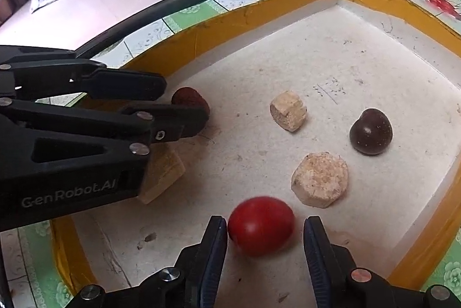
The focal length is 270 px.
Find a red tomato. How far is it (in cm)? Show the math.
Pixel: (260, 226)
Edges: (252, 197), (271, 253)
Size in pixels = √((271 − 252)² + (253 − 197)²) = 59 px
Real size ≈ 2.7 cm
Depth = focal length × real size ÷ size in pixels = 270 × 2.7 ÷ 59 = 12.4 cm
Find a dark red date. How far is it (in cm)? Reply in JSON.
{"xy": [188, 97], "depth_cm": 16.1}
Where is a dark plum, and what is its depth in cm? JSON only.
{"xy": [371, 132], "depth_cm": 14.6}
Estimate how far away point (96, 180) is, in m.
0.071
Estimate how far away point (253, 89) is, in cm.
18.6
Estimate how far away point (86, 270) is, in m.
0.101
